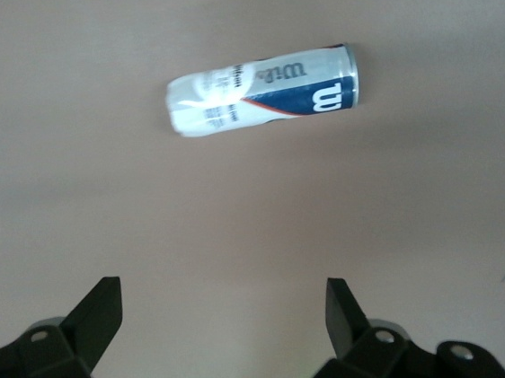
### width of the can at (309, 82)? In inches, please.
2.8 inches

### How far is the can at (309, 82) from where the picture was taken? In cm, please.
37.7 centimetres

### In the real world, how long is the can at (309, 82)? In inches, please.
8.3 inches

